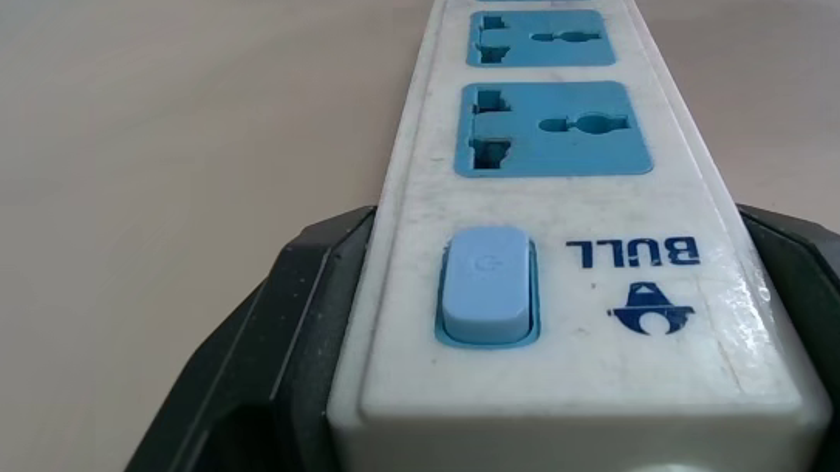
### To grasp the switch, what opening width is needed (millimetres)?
10 mm or so.

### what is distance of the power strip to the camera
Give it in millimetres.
69 mm, roughly.

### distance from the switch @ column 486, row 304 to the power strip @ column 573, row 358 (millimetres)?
Looks like 12 mm.

